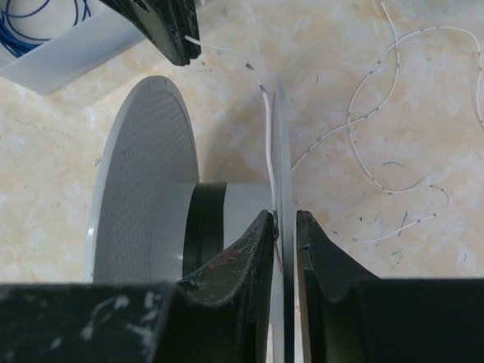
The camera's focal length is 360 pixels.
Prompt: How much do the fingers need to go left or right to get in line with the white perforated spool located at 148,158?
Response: Left 63mm

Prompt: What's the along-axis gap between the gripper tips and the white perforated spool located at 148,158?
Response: About 28mm

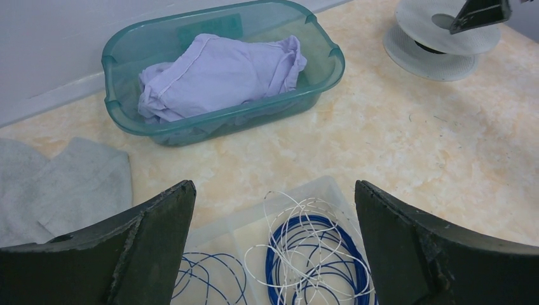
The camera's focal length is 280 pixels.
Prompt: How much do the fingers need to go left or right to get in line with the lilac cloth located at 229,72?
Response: Left 68mm

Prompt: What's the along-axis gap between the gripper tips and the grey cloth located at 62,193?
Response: About 118mm

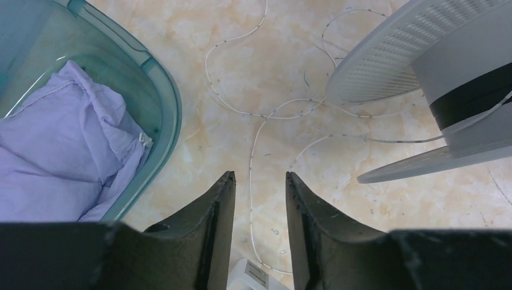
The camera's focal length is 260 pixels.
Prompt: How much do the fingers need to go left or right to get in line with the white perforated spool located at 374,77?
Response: Right 74mm

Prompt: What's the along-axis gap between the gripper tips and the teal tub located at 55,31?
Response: About 226mm

